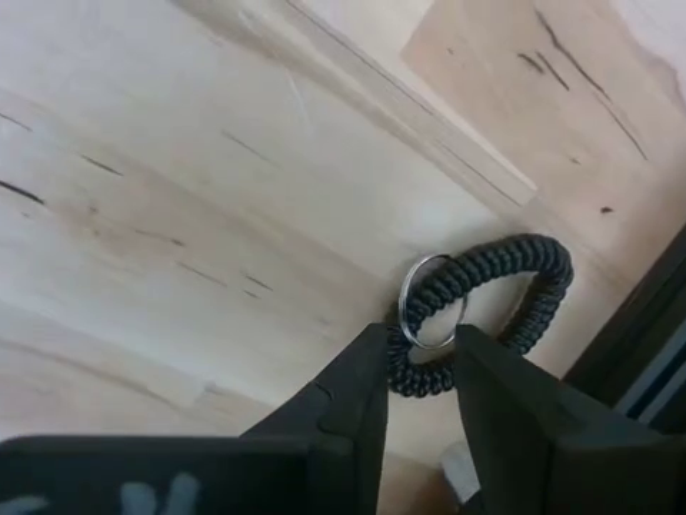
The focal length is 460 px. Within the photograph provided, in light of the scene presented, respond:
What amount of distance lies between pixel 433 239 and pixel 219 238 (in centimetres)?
5.3

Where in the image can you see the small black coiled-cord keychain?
(519, 299)

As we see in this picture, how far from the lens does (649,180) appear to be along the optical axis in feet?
0.430

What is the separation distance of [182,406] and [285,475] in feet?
0.306

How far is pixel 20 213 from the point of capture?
96 mm

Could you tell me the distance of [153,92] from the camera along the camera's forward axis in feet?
0.309

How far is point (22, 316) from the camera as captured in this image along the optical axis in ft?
0.338

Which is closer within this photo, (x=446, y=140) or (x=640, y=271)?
(x=446, y=140)

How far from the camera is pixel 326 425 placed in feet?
0.200

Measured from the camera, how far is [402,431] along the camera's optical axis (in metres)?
0.140

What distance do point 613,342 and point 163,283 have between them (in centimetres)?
13.3

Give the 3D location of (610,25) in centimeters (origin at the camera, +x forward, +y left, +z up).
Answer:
(11.1, -6.7, 5.9)

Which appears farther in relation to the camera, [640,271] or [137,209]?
[640,271]

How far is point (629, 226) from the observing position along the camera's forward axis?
0.443ft

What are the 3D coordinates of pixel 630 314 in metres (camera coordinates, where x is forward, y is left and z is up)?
(0.142, -0.093, -0.018)

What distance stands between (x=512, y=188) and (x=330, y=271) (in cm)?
5.3

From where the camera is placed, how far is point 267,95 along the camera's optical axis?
99 mm
